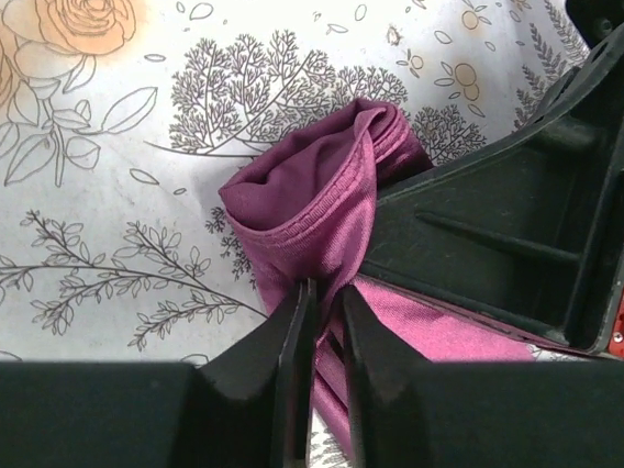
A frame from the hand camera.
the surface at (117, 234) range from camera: 0.143 m
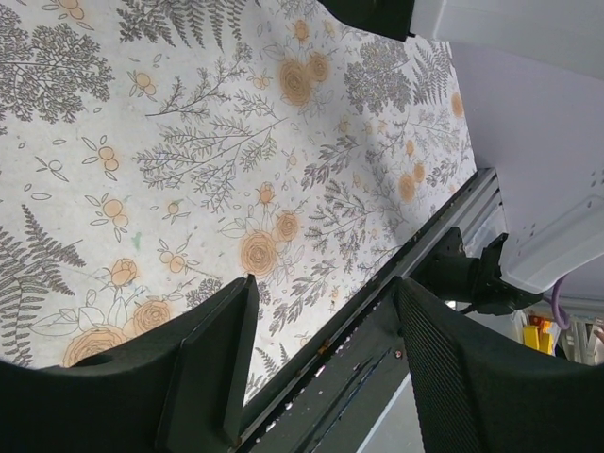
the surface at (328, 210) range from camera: 0.431 m
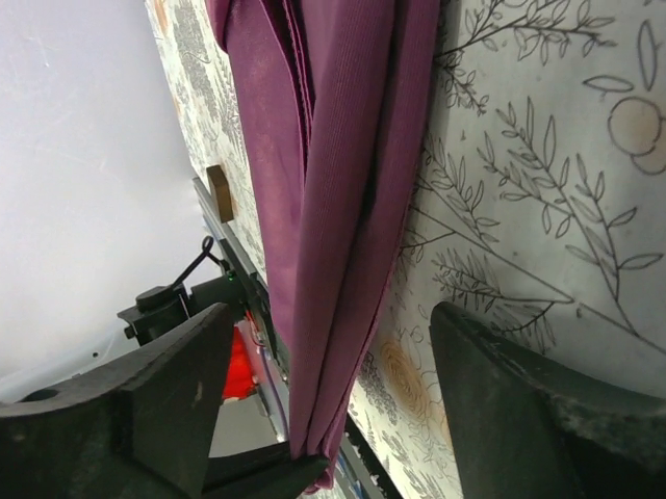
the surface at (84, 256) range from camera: 0.764 m
